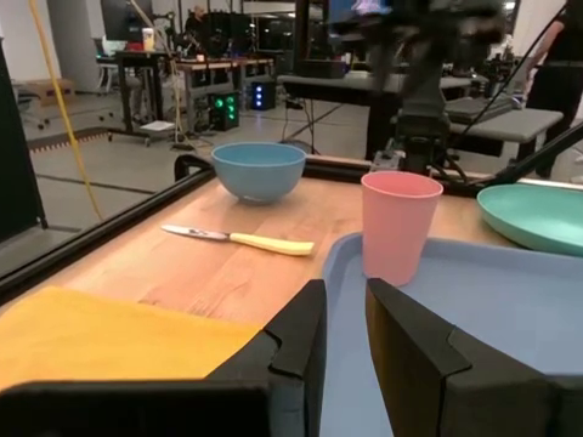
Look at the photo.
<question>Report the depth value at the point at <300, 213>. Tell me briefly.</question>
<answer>Roughly 2 ft.</answer>
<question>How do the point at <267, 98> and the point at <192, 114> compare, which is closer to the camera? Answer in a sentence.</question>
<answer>The point at <192, 114> is nearer.</answer>
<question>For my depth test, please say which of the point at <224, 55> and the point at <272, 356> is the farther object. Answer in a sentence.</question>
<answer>The point at <224, 55>, it's more distant.</answer>
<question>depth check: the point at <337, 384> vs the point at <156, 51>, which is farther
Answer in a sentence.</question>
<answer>That's the point at <156, 51>.</answer>
